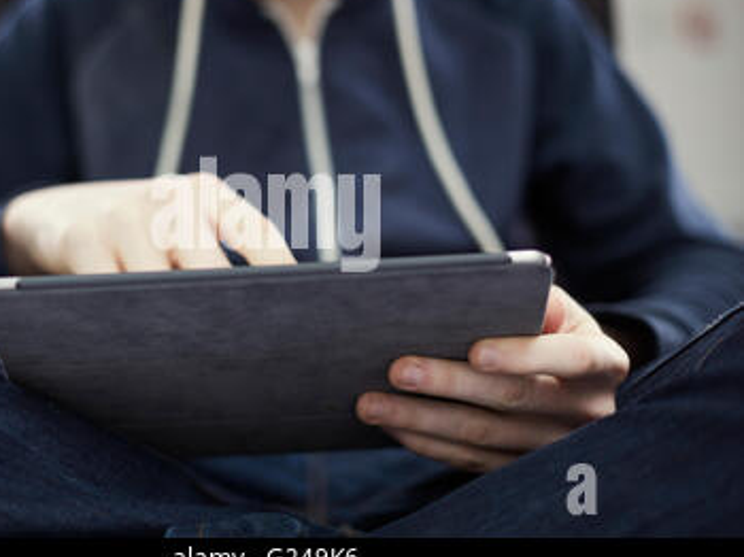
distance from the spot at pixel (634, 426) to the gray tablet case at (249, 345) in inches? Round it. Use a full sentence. The distance from the spot at pixel (634, 426) to the gray tablet case at (249, 345) is 7 inches.
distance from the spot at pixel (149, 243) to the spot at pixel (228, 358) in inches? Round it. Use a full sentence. The distance from the spot at pixel (149, 243) to the spot at pixel (228, 358) is 4 inches.
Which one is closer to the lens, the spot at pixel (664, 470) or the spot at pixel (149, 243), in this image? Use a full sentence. Between the spot at pixel (664, 470) and the spot at pixel (149, 243), the one closer to the camera is the spot at pixel (664, 470).
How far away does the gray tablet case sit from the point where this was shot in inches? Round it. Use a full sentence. From the look of it, the gray tablet case is 22 inches from the camera.
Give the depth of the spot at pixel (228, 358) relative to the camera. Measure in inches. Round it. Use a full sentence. In camera coordinates, the spot at pixel (228, 358) has a depth of 23 inches.
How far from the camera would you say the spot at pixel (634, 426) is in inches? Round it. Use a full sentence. In camera coordinates, the spot at pixel (634, 426) has a depth of 22 inches.
